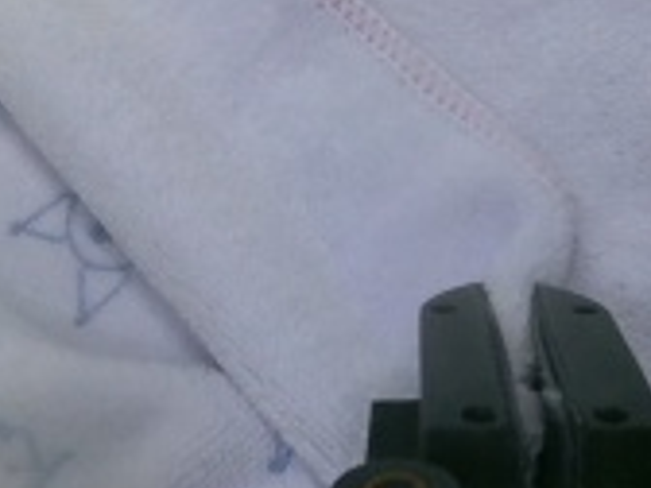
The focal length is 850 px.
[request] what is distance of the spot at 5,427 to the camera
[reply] Roughly 0.149 metres.
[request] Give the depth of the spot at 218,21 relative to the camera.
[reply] Depth: 0.180 metres.
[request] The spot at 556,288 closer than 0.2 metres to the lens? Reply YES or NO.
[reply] YES
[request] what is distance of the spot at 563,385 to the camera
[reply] It's 0.080 metres away.
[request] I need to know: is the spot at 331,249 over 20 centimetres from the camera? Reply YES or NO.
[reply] NO
